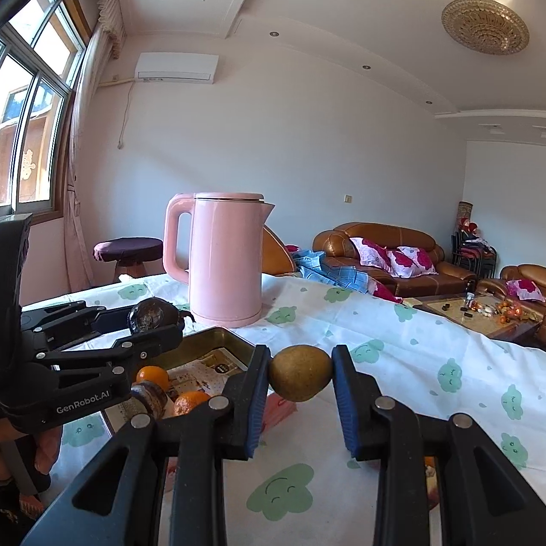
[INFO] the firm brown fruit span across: 2.7 centimetres.
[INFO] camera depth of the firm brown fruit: 10.3 centimetres.
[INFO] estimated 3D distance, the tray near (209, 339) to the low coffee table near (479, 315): 184.9 centimetres.
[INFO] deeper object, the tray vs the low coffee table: The low coffee table.
